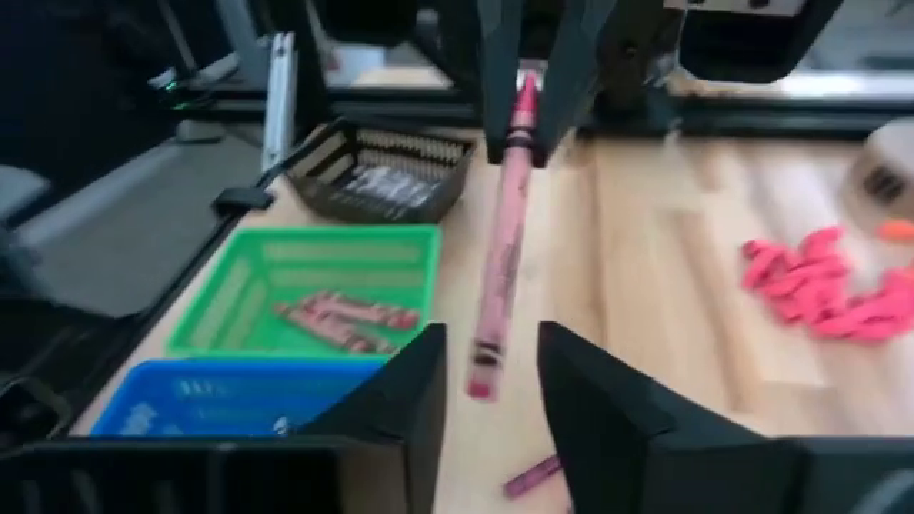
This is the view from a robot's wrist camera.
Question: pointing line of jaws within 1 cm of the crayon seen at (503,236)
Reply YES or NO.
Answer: NO

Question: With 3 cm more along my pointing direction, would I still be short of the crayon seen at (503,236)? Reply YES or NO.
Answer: NO

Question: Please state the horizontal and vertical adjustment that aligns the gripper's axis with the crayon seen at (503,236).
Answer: right: 0.1 cm; up: 2.1 cm

